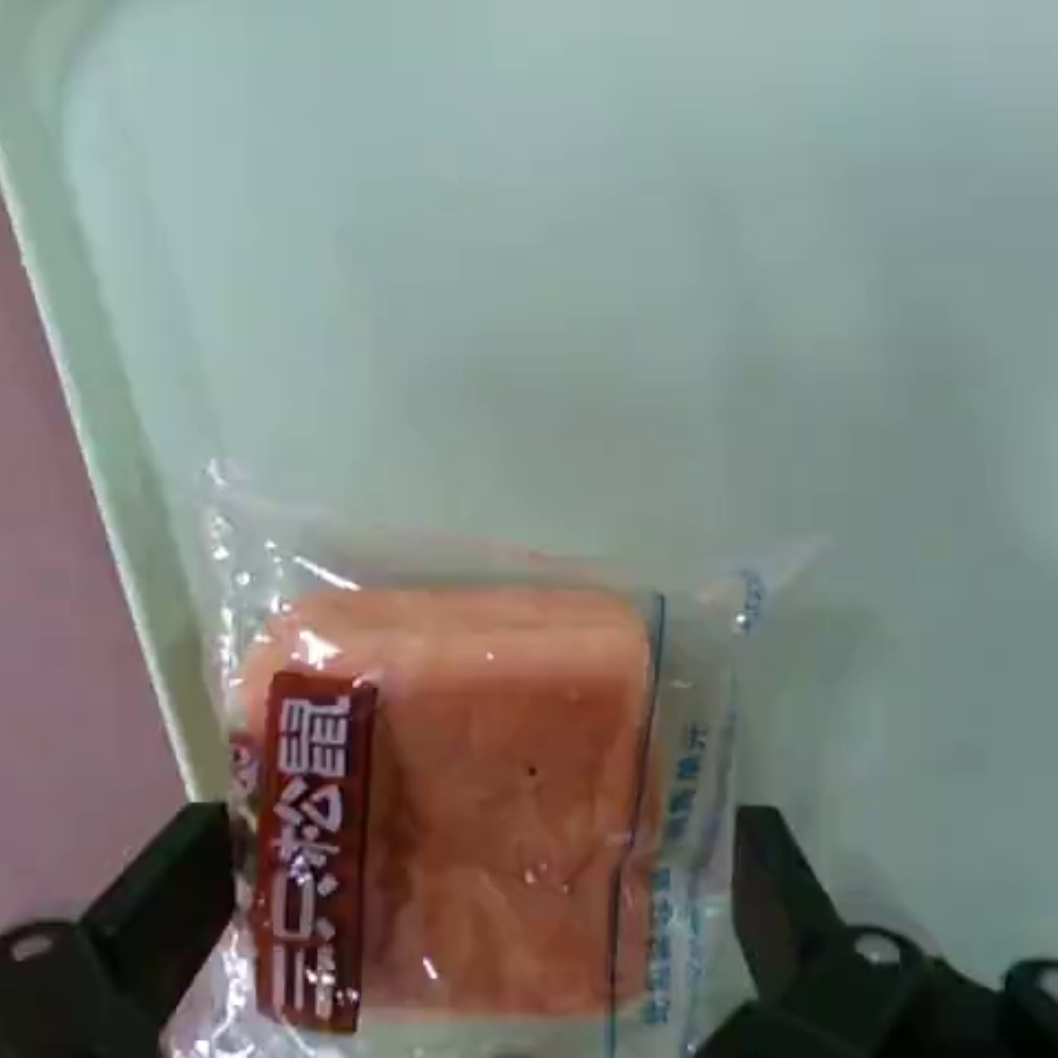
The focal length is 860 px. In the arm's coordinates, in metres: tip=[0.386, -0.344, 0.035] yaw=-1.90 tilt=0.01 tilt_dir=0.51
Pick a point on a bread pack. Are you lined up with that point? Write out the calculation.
Bread pack: at (463, 816)
Going straight down, the gripper lands at: (487, 818)
Offset right in the image ≈ -0.003 m
Offset up in the image ≈ 0.006 m
Image right, in the arm's axes = (cos(yaw), sin(yaw)) = (cos(-1.90), sin(-1.90)) = (-0.323, -0.946)
Image up, in the arm's axes = (-sin(yaw), cos(yaw)) = (0.946, -0.323)
Move = offset right × image right + offset up × image up = -0.003 × (-0.323, -0.946) + 0.006 × (0.946, -0.323) = (0.007, 0.001) m
Goal = tip + move = (0.386, -0.344) + (0.007, 0.001) = (0.393, -0.343) m
Length of the move = √(0.007² + 0.001²) = 0.007 m
Lined up (within 0.02 m)? 0.007 < 0.02, so yes
